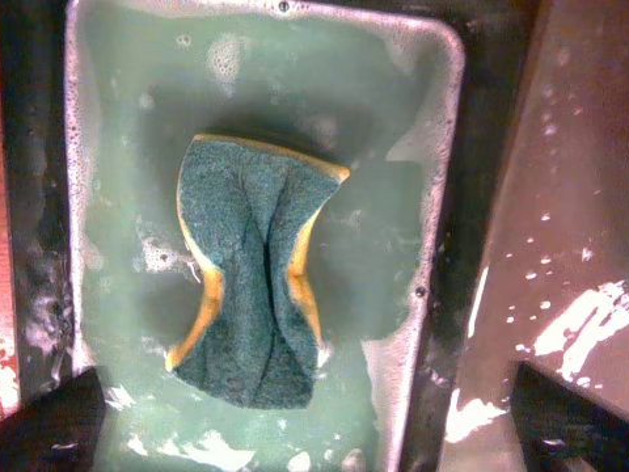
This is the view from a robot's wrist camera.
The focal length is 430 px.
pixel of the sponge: [250, 269]
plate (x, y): Plate not found
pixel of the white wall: Not in this picture
